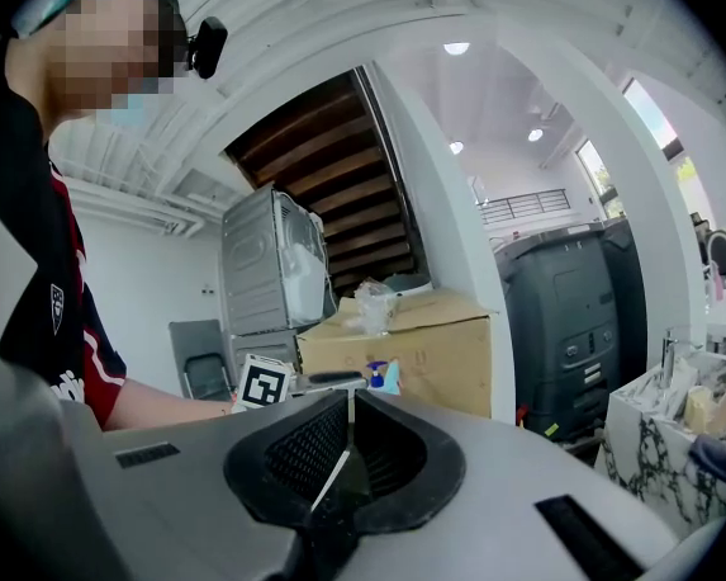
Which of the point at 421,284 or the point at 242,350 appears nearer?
the point at 242,350

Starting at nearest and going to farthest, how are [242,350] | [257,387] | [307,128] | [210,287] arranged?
[257,387]
[242,350]
[307,128]
[210,287]

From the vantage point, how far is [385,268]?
247.8 centimetres

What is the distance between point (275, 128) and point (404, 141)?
1055 millimetres

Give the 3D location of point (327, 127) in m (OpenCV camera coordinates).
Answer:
(-0.282, -1.351, 1.286)

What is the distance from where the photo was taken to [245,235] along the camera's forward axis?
99.0cm

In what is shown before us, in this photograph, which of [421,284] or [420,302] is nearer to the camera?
[420,302]

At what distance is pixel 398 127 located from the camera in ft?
3.79

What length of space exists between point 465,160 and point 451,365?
21.356 feet

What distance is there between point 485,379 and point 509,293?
564 mm

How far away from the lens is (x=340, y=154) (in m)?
1.46

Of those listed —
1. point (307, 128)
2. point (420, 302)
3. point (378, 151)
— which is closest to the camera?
point (420, 302)

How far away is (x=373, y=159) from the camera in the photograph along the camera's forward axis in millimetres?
1454

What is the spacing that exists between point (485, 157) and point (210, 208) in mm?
6763

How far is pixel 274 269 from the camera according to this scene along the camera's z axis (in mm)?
921

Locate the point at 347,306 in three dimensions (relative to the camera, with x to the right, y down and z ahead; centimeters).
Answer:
(-8.2, 8.6, 102.7)

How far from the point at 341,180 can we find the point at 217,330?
7.350 feet

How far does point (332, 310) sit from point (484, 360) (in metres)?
0.97

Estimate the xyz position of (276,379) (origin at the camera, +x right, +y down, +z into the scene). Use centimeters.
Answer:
(-11.4, 11.8, 22.5)

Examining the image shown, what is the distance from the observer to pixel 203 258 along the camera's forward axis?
211.8 cm

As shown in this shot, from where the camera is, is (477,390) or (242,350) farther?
(242,350)

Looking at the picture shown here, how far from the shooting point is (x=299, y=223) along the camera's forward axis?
3.766 ft

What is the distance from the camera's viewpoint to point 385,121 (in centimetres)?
143.1
